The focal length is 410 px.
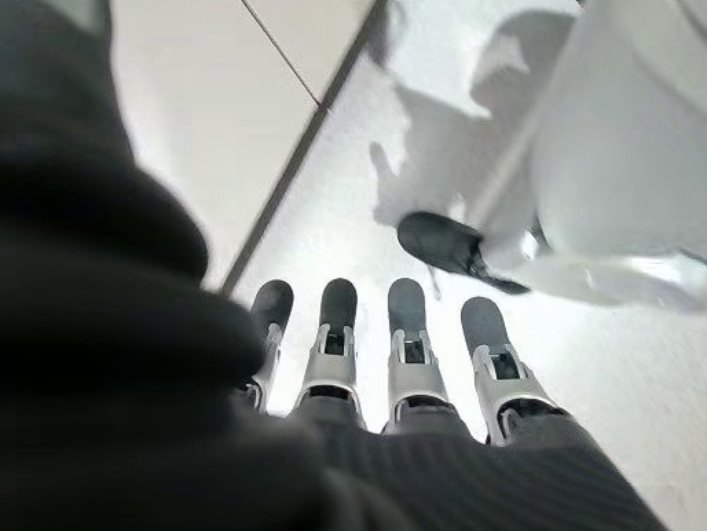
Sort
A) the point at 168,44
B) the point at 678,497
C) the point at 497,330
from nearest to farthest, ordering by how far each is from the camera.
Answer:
the point at 497,330 < the point at 168,44 < the point at 678,497

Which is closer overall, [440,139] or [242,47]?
[242,47]

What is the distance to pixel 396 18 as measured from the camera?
1.813 feet

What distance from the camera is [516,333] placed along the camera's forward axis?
0.49 m

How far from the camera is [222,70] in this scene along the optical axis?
1.071 ft

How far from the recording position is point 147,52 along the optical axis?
0.859 feet

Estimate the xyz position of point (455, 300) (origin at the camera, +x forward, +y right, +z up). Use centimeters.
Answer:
(53.8, 13.4, -4.7)

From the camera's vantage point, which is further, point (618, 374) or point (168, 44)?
point (618, 374)

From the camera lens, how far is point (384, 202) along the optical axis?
555mm

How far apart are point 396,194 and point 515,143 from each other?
156 mm

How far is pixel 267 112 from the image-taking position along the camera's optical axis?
409 mm

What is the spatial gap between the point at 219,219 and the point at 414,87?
312 mm

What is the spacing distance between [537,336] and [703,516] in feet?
0.93

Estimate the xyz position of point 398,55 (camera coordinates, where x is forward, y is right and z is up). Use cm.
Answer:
(55.4, 5.8, 27.2)

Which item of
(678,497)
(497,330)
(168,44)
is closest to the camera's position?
(497,330)

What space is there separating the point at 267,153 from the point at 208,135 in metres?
0.10

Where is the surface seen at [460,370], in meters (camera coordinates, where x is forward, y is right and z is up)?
(0.536, 0.140, -0.139)

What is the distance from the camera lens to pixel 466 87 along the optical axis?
1.779 ft

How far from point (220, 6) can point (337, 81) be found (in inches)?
8.89

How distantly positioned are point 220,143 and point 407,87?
0.956 ft

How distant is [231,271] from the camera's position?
50.7cm

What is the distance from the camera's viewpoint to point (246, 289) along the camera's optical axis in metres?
0.56
